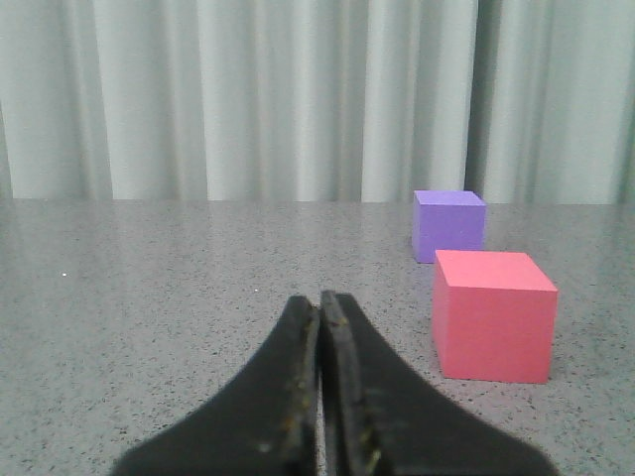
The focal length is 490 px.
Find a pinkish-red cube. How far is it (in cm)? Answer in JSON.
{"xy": [494, 301], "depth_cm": 28.1}
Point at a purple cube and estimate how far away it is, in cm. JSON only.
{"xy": [448, 217], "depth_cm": 46.7}
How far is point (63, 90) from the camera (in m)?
0.727
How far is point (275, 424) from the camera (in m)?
0.065
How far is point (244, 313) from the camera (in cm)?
38.0
